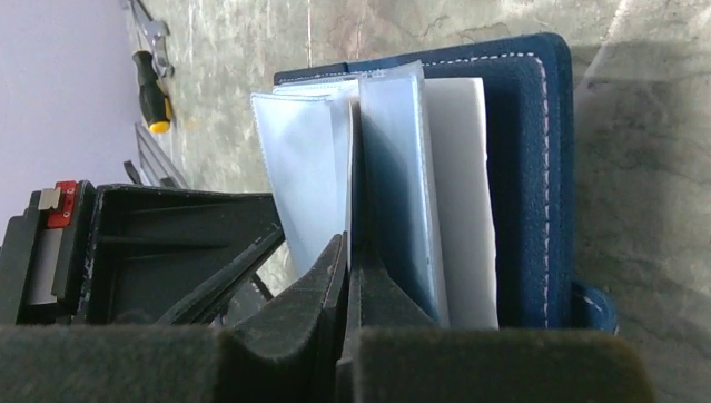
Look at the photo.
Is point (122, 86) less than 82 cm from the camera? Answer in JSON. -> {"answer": true}
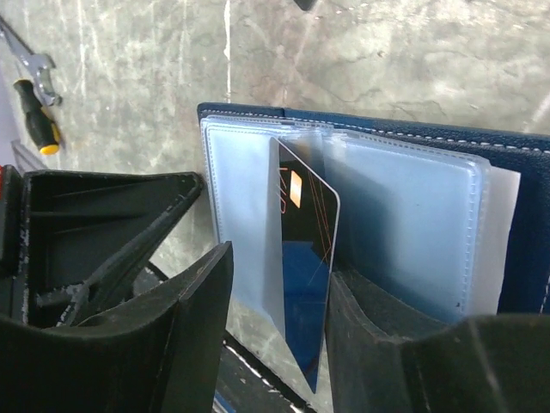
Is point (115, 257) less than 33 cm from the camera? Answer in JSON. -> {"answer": true}
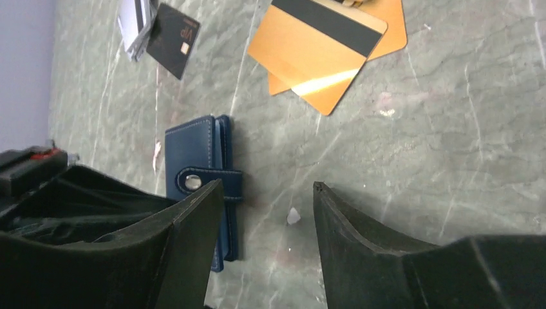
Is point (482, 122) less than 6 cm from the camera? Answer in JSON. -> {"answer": false}
